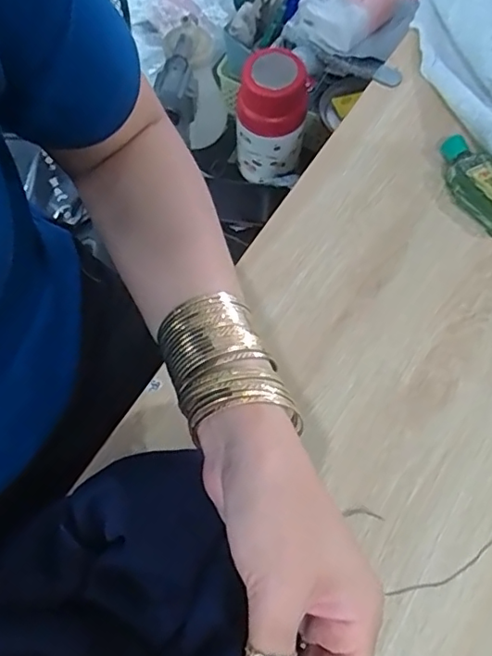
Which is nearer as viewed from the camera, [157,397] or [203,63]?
[157,397]

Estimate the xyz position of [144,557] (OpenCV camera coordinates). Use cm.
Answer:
(-5.2, 11.6, 27.6)

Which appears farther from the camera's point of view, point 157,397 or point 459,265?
point 459,265

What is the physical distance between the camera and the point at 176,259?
0.956 ft

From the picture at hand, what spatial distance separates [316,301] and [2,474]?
0.257 m

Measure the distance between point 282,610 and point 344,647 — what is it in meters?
0.033

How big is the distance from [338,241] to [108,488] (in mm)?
249

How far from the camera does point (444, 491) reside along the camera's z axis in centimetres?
35.2

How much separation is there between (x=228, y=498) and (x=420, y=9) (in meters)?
0.525

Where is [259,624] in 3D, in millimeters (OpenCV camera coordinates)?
(5, 109, 202)

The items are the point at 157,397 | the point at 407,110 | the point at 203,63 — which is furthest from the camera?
the point at 203,63

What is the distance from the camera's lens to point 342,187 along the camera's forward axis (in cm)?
44.7

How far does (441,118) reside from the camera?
0.475 meters

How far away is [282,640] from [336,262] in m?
0.278

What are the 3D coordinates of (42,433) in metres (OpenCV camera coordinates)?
(-0.150, 0.077, 0.398)

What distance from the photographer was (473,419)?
14.51 inches

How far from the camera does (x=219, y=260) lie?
0.298 metres

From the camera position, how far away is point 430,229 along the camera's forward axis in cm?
43.0

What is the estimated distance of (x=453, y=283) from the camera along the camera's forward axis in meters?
0.408

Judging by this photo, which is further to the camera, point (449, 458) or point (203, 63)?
point (203, 63)

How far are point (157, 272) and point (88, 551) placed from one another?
0.157 m

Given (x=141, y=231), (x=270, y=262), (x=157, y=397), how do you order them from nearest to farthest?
(x=141, y=231) → (x=157, y=397) → (x=270, y=262)

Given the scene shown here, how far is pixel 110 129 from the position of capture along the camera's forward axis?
0.285 m
